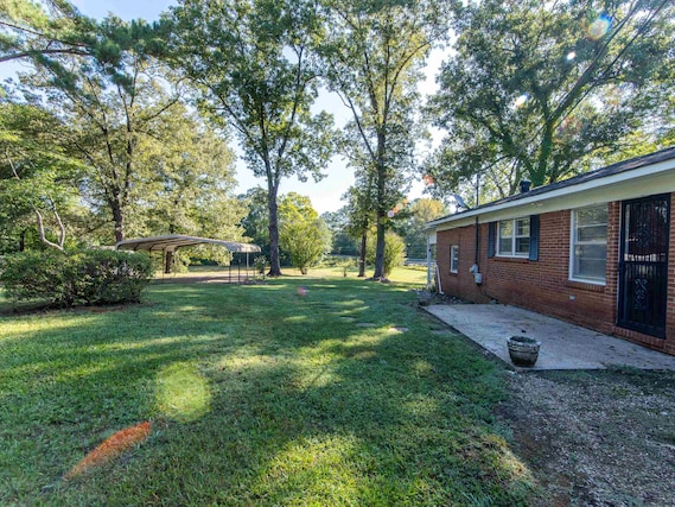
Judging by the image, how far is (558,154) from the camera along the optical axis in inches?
631

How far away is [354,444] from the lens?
2.25 m

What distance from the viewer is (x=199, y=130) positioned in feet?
81.1

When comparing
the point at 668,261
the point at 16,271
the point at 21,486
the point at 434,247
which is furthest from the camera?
the point at 434,247

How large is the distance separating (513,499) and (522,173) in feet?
65.8

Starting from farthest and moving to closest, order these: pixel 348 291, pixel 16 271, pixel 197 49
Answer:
pixel 197 49 → pixel 348 291 → pixel 16 271

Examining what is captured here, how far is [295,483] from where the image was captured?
6.16 ft

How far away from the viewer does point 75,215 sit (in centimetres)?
1882

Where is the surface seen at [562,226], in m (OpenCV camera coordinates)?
(4.55, -0.55, 6.27)

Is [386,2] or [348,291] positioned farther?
[386,2]

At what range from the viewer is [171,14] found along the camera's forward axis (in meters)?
17.0

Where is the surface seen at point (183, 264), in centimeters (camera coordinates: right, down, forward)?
(-1198, 83, 2455)

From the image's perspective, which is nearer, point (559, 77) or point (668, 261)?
point (668, 261)

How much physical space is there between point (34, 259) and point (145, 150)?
1588cm

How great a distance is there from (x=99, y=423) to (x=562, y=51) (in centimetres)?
1947

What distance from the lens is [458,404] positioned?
112 inches

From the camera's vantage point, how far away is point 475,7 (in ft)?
49.2

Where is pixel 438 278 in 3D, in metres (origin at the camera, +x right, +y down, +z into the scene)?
(4.13, 1.02, 12.77)

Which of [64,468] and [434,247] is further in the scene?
[434,247]

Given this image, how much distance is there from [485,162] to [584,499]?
18368 mm

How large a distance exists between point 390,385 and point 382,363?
0.63 meters

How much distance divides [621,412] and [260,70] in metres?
20.6

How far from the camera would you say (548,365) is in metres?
3.78
